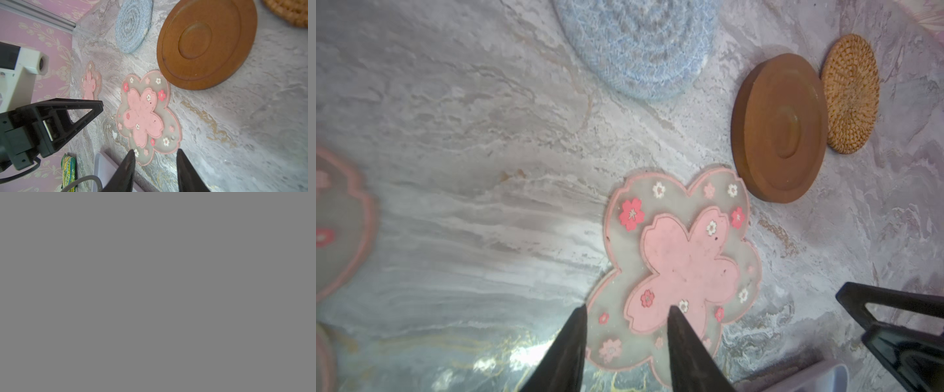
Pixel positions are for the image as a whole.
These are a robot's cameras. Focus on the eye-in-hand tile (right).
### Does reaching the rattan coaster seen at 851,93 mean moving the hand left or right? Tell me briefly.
Going by the photo, right.

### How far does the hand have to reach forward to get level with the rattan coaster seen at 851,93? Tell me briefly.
Around 175 millimeters to go.

